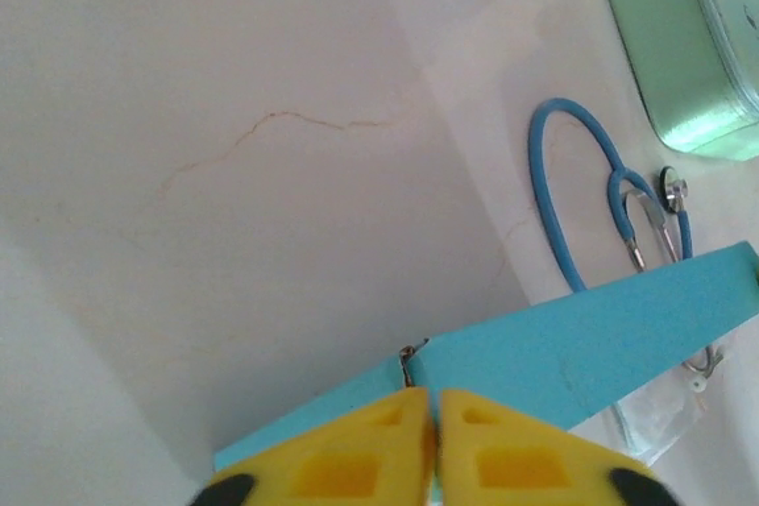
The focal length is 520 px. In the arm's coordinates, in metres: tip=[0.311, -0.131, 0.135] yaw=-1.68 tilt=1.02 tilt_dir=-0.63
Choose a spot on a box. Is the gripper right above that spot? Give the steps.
Box: pixel (619, 332)
Where the gripper would land: (208, 427)
Offset right in the picture ≈ 0.083 m
Offset up in the picture ≈ 0.025 m
Picture right, in the arm's axes = (cos(yaw), sin(yaw)) = (cos(-1.68), sin(-1.68)) = (-0.109, -0.994)
Picture up, in the arm's axes = (-sin(yaw), cos(yaw)) = (0.994, -0.109)
Move = offset right × picture right + offset up × picture up = 0.083 × (-0.109, -0.994) + 0.025 × (0.994, -0.109) = (0.016, -0.085) m
Target = tip + move = (0.311, -0.131) + (0.016, -0.085) = (0.327, -0.216) m
Distance to move = √(0.016² + (-0.085)²) = 0.086 m
Lined up (within 0.02 m)? 0.086 ≥ 0.02, so no
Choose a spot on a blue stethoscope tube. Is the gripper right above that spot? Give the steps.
Blue stethoscope tube: pixel (543, 194)
Where the gripper would land: (208, 427)
Offset right in the picture ≈ 0.197 m
Offset up in the picture ≈ 0.147 m
Picture right, in the arm's axes = (cos(yaw), sin(yaw)) = (cos(-1.68), sin(-1.68)) = (-0.109, -0.994)
Picture up, in the arm's axes = (-sin(yaw), cos(yaw)) = (0.994, -0.109)
Move = offset right × picture right + offset up × picture up = 0.197 × (-0.109, -0.994) + 0.147 × (0.994, -0.109) = (0.125, -0.212) m
Target = tip + move = (0.311, -0.131) + (0.125, -0.212) = (0.436, -0.343) m
Distance to move = √(0.125² + (-0.212)²) = 0.246 m
Lined up (within 0.02 m)? 0.246 ≥ 0.02, so no
